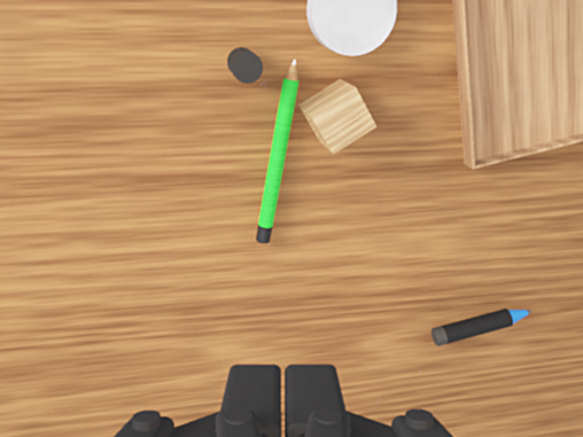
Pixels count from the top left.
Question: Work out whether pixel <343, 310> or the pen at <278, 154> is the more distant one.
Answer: Pixel <343, 310>

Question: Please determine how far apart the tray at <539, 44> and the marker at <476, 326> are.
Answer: 236 mm

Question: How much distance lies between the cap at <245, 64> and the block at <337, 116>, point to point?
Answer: 71 mm

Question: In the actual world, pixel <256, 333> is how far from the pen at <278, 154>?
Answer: 155 mm

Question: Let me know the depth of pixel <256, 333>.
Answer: 497 mm

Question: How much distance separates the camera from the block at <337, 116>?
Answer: 406 mm

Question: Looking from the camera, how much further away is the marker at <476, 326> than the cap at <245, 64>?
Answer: 137 mm

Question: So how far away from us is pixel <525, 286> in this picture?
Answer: 537 mm

